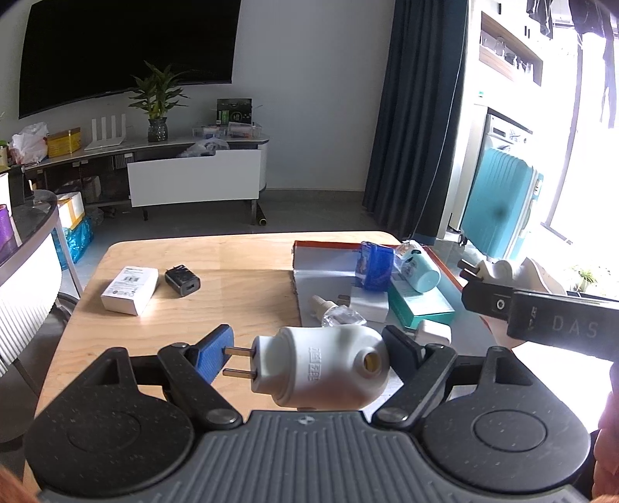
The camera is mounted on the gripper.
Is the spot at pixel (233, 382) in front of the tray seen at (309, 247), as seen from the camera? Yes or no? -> yes
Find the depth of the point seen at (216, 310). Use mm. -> It's 345 mm away.
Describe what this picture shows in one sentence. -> A black gripper holds a white plug-in device in front of a wooden table with a tray of small items, in a room with a TV, a dark curtain and a bright window.
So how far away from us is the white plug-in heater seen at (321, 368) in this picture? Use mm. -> Roughly 112 mm from the viewpoint.
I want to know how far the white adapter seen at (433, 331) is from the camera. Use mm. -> Maybe 288 mm.
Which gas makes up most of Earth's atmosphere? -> Nitrogen
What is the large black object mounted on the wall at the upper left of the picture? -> A television
